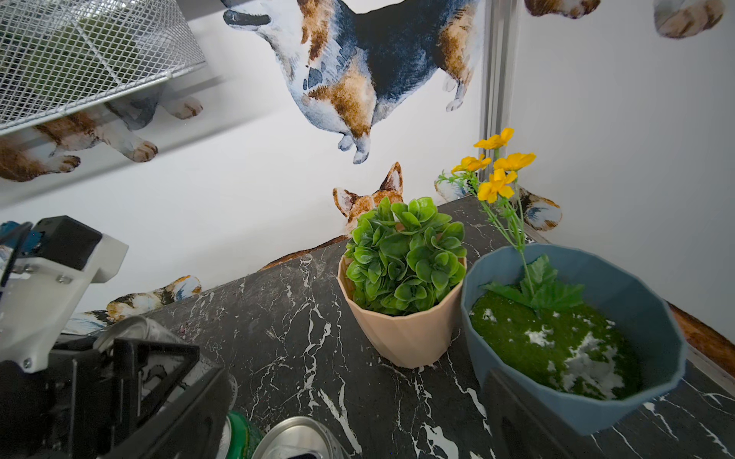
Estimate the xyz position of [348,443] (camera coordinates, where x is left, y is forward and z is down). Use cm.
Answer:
(0.9, 27.5, 21.1)

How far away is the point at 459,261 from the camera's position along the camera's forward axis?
248 mm

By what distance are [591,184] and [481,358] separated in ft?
1.006

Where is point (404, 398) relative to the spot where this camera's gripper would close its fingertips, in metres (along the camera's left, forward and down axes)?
(-0.054, 0.197, 0.126)

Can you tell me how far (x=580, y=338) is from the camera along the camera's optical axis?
8.80 inches

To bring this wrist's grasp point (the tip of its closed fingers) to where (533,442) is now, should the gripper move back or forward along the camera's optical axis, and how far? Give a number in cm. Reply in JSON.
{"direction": "back", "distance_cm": 2.4}

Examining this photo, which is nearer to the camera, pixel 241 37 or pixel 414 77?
pixel 241 37

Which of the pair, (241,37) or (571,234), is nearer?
(241,37)

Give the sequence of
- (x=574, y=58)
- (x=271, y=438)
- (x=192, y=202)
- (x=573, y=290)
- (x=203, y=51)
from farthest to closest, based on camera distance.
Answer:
(x=192, y=202) > (x=203, y=51) > (x=574, y=58) > (x=573, y=290) > (x=271, y=438)

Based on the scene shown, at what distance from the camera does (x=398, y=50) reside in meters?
0.405

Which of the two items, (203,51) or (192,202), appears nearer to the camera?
(203,51)

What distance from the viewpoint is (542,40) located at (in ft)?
1.165

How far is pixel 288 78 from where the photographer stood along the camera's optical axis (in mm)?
396

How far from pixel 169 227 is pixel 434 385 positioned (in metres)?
0.505

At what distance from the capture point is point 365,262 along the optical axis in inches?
10.45

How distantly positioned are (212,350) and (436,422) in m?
0.346

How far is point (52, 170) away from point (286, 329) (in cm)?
42.6

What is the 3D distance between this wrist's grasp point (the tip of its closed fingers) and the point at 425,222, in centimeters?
18.0

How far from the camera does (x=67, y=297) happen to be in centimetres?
15.2

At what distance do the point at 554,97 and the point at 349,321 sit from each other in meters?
0.422

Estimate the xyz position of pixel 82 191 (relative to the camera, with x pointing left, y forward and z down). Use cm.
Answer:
(44.6, 41.8, -6.3)

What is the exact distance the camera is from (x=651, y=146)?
27.6cm

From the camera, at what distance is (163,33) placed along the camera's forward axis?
0.964 feet

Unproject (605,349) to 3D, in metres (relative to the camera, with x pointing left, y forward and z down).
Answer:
(-0.208, 0.214, 0.090)

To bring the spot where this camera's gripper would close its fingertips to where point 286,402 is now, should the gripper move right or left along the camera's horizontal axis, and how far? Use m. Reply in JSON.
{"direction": "left", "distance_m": 0.088}

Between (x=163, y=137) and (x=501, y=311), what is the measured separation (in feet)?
1.696

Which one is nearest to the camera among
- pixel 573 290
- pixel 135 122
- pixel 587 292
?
pixel 573 290
